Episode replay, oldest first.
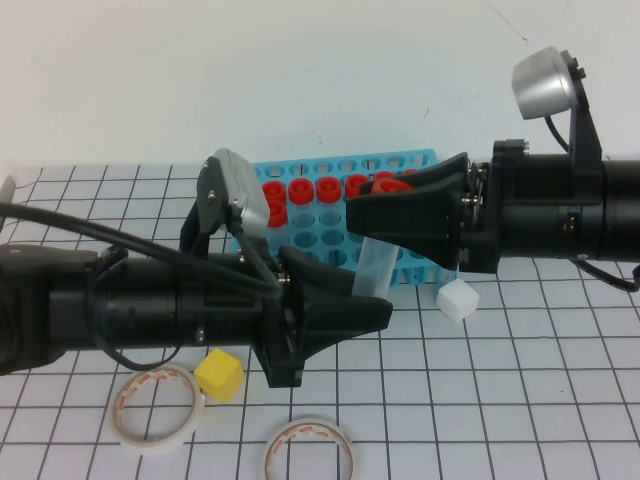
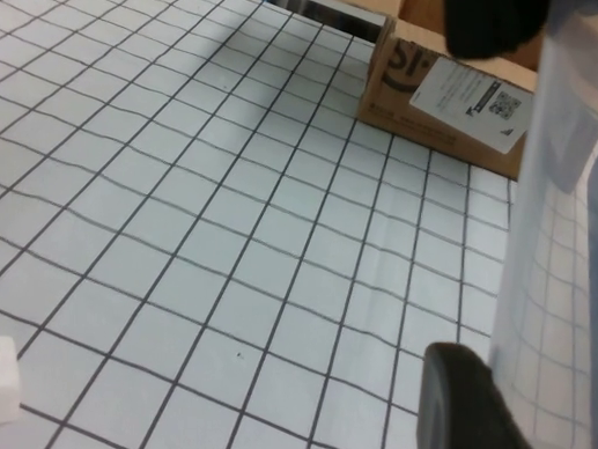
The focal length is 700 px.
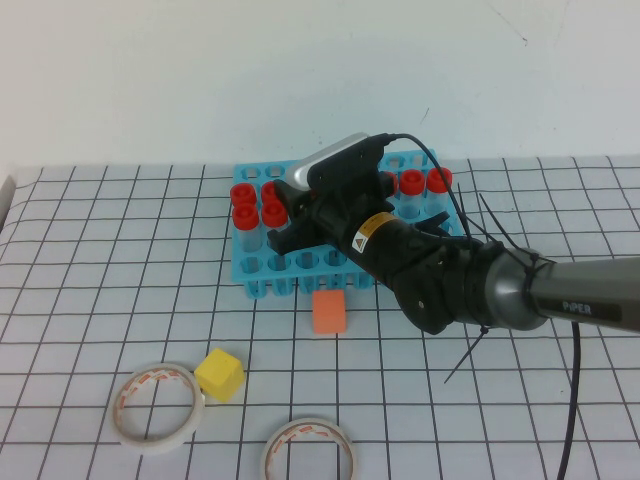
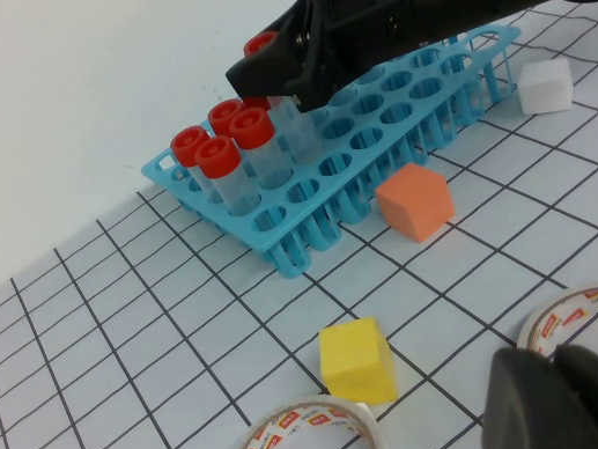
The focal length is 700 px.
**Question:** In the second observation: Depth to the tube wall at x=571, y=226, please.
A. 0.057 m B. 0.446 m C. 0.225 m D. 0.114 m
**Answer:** D.

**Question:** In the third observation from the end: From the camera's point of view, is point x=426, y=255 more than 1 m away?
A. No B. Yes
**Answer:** A.

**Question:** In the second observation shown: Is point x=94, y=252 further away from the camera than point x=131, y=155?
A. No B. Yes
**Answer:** A.

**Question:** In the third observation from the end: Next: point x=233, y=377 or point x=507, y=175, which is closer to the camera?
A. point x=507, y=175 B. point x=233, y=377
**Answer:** B.

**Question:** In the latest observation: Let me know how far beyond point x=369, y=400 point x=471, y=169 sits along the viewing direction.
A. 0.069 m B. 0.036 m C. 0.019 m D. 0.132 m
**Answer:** D.

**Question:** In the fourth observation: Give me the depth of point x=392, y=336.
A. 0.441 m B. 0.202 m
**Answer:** A.

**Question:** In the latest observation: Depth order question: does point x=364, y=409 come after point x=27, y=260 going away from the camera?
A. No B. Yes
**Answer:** A.

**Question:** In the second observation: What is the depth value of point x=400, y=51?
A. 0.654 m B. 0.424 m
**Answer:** A.

